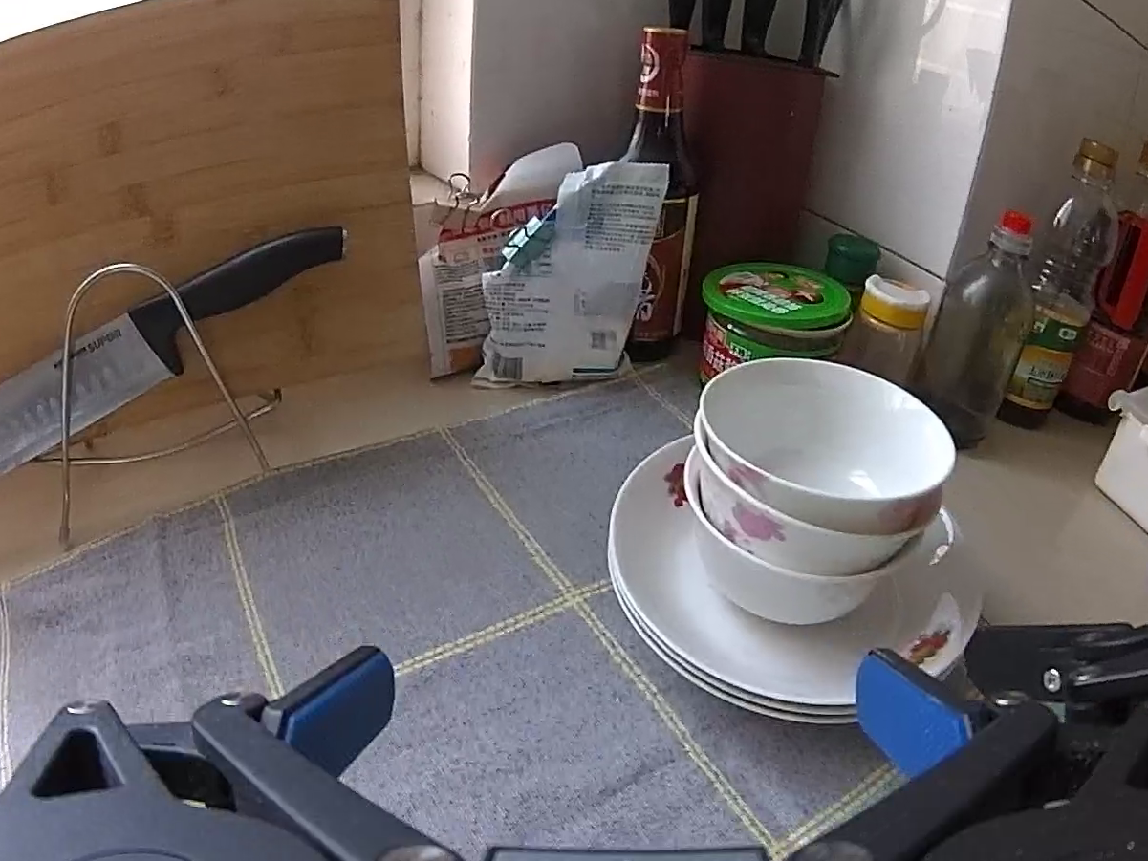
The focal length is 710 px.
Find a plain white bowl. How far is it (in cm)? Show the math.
Pixel: (764, 530)
Endpoints: (696, 467), (877, 567)
Span in the image = √((877 - 696)² + (567 - 467)²) = 207 px
Real span ≈ 8.3 cm
Depth = focal length × real span / span in the image = 710 × 8.3 / 207 = 28.5 cm
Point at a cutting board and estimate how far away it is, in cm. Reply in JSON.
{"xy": [168, 134], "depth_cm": 30.0}
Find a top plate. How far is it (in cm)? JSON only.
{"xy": [922, 613], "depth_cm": 31.5}
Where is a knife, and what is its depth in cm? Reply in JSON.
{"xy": [126, 354], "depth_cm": 31.6}
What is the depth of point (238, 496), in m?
0.373
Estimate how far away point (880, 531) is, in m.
0.255
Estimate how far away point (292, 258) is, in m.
0.341
